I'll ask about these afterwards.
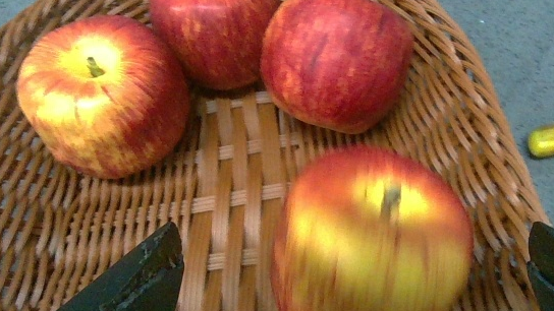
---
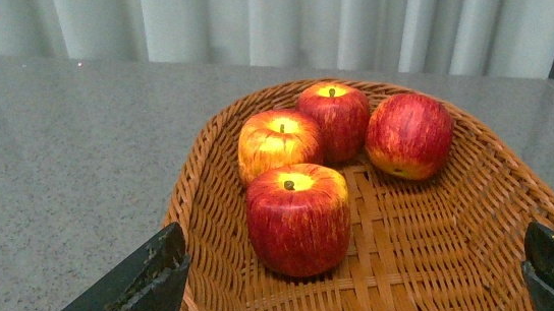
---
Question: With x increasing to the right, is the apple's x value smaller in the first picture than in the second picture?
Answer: yes

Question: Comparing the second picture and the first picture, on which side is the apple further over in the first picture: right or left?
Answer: left

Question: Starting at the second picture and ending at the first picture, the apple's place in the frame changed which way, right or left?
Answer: left

